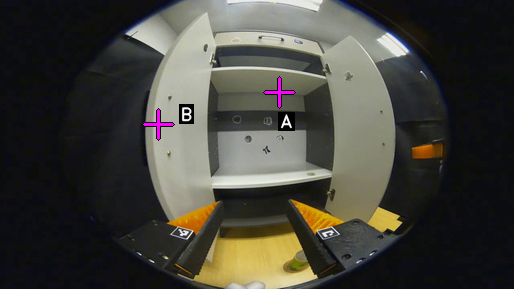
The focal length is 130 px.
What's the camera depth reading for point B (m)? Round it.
0.14 m

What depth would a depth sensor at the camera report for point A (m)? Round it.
0.67 m

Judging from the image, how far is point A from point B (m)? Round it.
0.66 m

